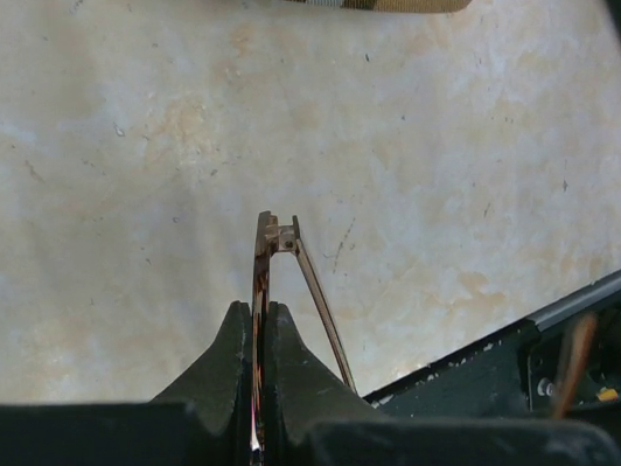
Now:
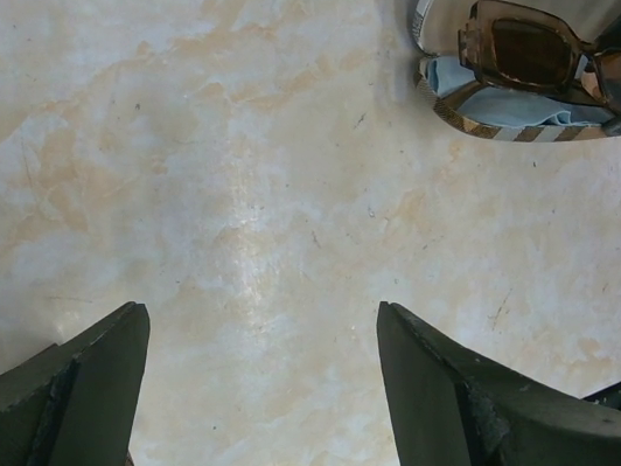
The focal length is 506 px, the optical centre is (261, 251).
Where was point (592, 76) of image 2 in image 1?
moved
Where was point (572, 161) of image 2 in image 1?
[422, 52]
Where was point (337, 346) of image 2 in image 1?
[98, 310]
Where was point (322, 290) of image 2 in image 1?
[58, 238]
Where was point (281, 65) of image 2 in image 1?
out of view
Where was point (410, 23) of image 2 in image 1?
out of view
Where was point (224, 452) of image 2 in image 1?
out of view
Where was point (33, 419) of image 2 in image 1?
on the gripper
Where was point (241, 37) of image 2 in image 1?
out of view
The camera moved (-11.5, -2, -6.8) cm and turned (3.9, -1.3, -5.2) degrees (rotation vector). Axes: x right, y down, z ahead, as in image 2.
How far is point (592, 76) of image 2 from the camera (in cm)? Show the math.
Same point in image 1: it moved, so can't triangulate
Depth by eye ~ 26.5 cm
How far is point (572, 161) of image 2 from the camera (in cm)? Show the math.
Same point in image 1: (422, 52)
Lens distortion: small
Corrected for the turn = (422, 52) rotated by (-3.9, 1.3, 5.2) degrees = (446, 105)
Parallax in x = 446 - 572 = -126 px
Pixels from centre = 446 - 261 = 185 px
Depth = (focal length * move right - pixels from centre * move ahead) / parallax = (506 * (-11.5) - 185 * (-6.8)) / (-126) = (-5819 - (-1258)) / (-126) = -4561 / (-126) = 36.2 cm
